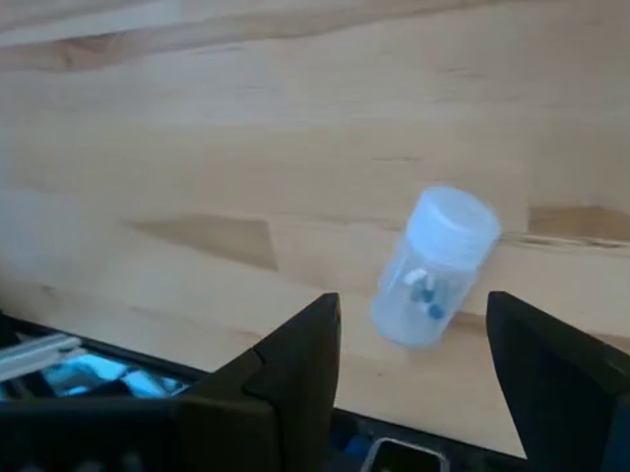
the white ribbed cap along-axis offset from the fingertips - 6.5 centimeters
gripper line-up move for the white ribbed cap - Right: 1.9 centimeters, up: 0.0 centimeters
